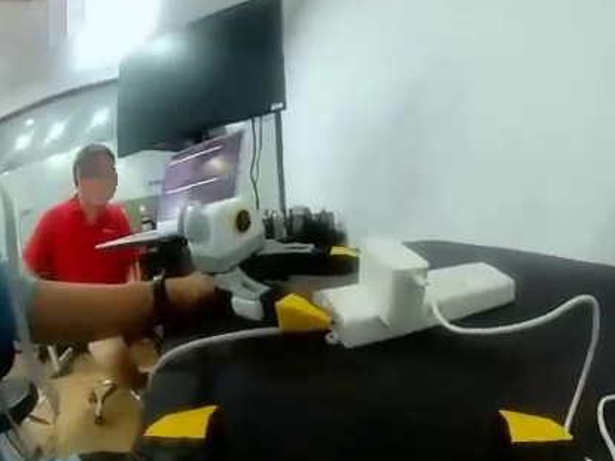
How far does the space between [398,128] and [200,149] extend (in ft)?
2.151

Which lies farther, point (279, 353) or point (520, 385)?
point (279, 353)

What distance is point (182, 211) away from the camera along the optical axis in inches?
11.95

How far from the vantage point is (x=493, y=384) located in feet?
0.491

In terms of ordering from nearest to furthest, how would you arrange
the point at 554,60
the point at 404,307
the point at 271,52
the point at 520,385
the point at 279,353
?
the point at 520,385 → the point at 404,307 → the point at 279,353 → the point at 554,60 → the point at 271,52

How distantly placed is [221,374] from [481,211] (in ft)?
2.387

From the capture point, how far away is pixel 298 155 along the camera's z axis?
2222mm

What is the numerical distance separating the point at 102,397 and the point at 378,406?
5.752 feet

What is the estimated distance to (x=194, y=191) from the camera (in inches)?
33.61

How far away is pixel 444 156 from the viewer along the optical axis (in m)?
0.832

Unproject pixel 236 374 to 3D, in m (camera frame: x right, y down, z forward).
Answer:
(-0.056, 0.103, 0.211)

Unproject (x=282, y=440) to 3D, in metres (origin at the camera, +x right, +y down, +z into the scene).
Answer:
(-0.017, 0.106, 0.135)

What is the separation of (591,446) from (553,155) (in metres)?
0.620

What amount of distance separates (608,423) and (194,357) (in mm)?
299

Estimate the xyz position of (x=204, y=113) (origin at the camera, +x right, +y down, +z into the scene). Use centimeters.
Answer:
(-28.1, -31.5, 77.5)

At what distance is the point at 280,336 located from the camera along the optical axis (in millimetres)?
272

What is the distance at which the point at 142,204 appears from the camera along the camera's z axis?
226.9 cm

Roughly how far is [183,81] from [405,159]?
29.43 inches

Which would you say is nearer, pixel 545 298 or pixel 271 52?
pixel 545 298

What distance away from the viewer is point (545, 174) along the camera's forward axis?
518mm

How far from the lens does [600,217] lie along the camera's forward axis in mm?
397

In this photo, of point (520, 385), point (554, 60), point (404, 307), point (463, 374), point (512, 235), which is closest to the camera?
point (520, 385)

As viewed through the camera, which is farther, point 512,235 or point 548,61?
point 512,235
